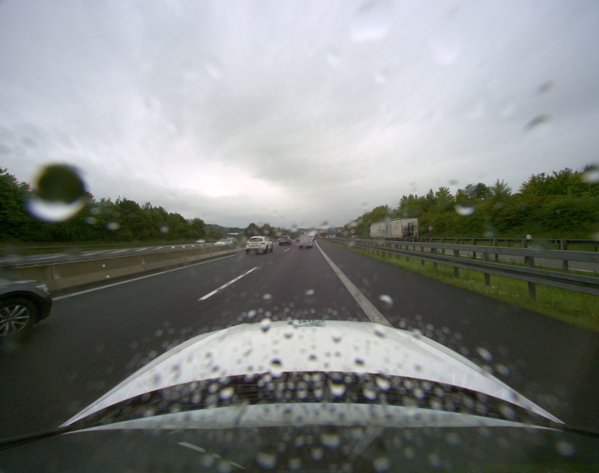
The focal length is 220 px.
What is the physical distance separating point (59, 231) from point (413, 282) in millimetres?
52888

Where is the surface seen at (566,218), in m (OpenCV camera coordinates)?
(22.87, -1.47, 19.48)

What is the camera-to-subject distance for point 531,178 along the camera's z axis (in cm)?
2561

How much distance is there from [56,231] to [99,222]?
25.3ft

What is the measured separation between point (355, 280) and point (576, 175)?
29583mm

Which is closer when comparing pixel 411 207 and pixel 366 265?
pixel 366 265

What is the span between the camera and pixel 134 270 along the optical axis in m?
9.61

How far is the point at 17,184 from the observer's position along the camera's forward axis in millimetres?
34067

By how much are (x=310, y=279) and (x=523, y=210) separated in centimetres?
2672

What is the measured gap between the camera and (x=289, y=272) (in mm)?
9411

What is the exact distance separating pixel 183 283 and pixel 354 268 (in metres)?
6.94

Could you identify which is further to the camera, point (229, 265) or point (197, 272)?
point (229, 265)

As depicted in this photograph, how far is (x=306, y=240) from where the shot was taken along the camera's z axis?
27.9m

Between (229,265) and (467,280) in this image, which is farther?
(229,265)

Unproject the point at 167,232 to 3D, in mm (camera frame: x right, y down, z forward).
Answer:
(-43713, -803, 71793)

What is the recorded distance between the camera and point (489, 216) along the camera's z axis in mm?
26920

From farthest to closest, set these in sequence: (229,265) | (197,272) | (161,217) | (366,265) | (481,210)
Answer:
(161,217) → (481,210) → (229,265) → (366,265) → (197,272)

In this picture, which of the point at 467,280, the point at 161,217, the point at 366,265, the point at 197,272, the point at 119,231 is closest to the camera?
the point at 467,280

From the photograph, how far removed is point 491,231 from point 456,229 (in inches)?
331

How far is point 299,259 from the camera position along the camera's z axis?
49.6ft

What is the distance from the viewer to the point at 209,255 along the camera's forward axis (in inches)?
671

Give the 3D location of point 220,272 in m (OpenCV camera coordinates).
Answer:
(-3.67, 1.61, 9.83)

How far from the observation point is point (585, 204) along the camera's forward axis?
17.9 meters
